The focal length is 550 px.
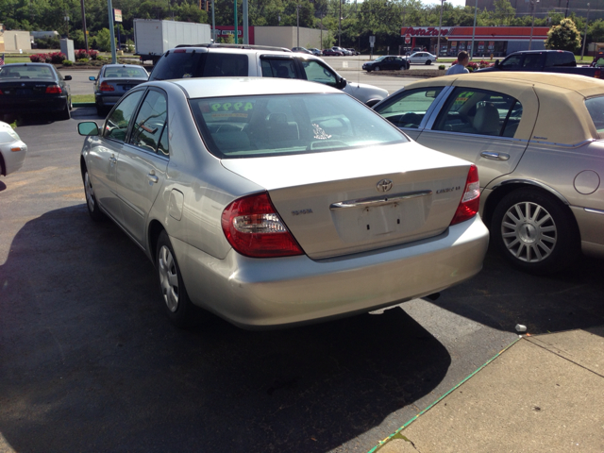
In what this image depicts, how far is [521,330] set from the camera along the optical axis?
3.71 m

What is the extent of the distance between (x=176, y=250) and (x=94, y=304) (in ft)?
3.74

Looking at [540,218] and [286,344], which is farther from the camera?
[540,218]

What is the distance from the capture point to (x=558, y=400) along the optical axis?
2.97m

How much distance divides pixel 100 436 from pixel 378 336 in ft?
5.94

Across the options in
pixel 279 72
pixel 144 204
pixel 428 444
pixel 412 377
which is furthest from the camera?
pixel 279 72

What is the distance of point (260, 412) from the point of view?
112 inches

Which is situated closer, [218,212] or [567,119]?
[218,212]

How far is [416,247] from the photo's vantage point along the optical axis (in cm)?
318

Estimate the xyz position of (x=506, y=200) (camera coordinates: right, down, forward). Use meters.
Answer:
(1.77, -0.23, 4.82)

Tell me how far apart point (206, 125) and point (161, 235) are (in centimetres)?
78

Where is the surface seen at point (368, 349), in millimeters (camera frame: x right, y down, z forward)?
(420, 777, 3502)

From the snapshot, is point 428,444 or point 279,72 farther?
point 279,72

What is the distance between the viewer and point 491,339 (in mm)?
3623

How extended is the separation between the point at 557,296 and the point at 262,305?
2629mm

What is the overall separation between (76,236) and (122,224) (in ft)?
3.97

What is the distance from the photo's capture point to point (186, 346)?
3523mm

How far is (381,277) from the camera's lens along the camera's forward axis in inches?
119

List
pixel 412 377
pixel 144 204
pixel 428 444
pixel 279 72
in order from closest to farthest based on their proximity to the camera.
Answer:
pixel 428 444 → pixel 412 377 → pixel 144 204 → pixel 279 72

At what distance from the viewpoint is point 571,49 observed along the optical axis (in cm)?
5288

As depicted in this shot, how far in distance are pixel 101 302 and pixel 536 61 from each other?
2016cm

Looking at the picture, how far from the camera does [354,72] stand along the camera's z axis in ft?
151

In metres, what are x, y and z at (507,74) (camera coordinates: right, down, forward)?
(2.02, -1.50, 5.46)
